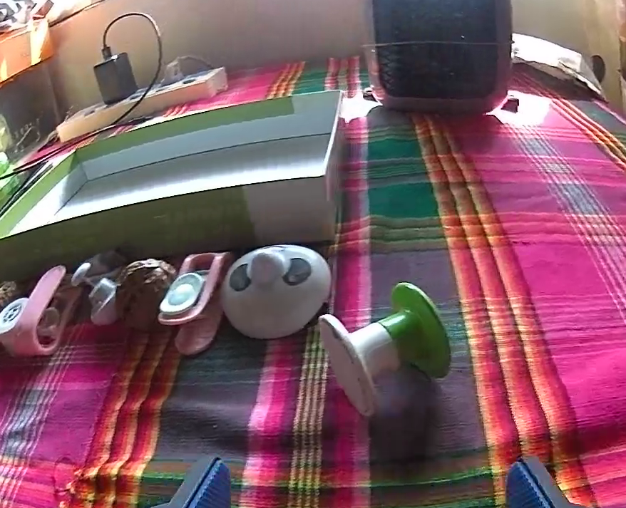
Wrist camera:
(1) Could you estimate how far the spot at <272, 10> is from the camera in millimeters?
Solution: Approximately 604mm.
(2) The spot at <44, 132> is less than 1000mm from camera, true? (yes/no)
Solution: Yes.
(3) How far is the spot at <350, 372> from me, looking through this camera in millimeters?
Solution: Maybe 121mm.
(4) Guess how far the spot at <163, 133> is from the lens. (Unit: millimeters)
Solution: 336mm, roughly.
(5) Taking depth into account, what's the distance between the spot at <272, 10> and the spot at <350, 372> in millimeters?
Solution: Straight line: 642mm.
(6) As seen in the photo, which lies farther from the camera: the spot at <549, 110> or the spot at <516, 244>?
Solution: The spot at <549, 110> is the more distant one.
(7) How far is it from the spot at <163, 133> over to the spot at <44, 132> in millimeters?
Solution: Somewhere around 493mm.
